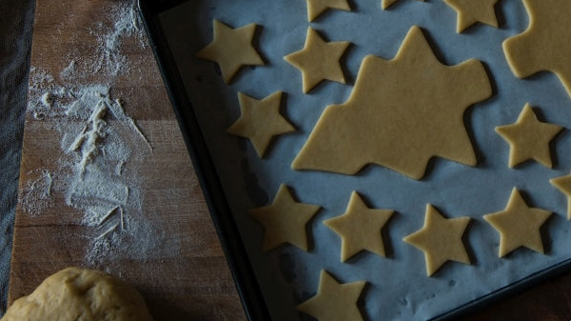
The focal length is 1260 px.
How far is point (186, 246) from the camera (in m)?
0.757
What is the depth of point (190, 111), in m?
0.751
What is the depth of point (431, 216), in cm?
75.4
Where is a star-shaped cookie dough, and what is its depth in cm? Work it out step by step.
Pixel: (285, 220)
Opposite edges: (263, 240), (313, 203)
Span in pixels = √((313 - 263)² + (240 - 203)²) = 62 px
Real span ≈ 3.7 cm
Distance from the camera = focal length × real span / span in pixels = 1260 × 3.7 / 62 = 75.2 cm
